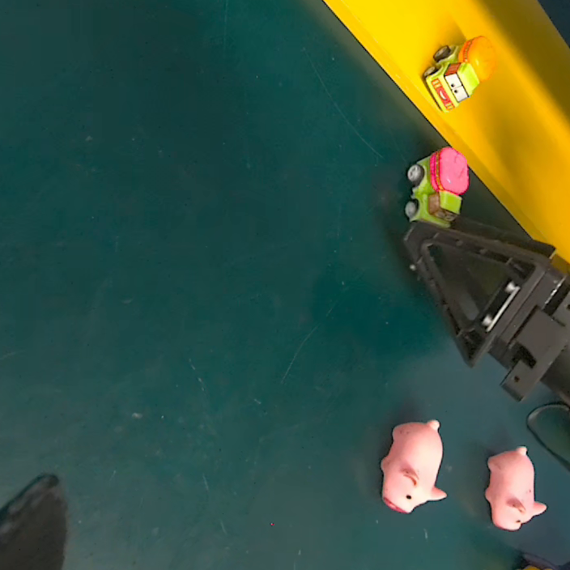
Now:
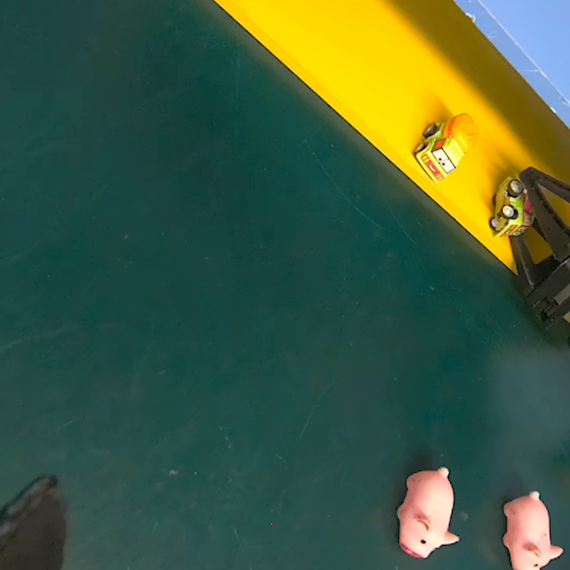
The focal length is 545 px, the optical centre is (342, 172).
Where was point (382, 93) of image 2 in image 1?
[393, 5]
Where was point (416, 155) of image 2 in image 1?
[426, 78]
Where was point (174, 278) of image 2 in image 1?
[145, 192]
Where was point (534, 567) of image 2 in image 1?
[516, 523]
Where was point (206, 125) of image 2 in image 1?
[189, 17]
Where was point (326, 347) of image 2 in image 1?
[316, 284]
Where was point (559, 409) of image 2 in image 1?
hidden
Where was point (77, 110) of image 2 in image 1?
out of view
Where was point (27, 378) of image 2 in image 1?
out of view
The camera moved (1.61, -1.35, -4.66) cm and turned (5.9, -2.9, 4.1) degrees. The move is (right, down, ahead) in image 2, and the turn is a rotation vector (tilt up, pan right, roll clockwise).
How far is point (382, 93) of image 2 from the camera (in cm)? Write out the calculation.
Match in image 1: (393, 5)
Lens distortion: small, but non-square pixels can throw off triangulation
Estimated depth ≈ 42.7 cm
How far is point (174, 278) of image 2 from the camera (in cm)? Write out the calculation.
Match in image 1: (145, 192)
Lens distortion: small, but non-square pixels can throw off triangulation
Estimated depth ≈ 30.4 cm
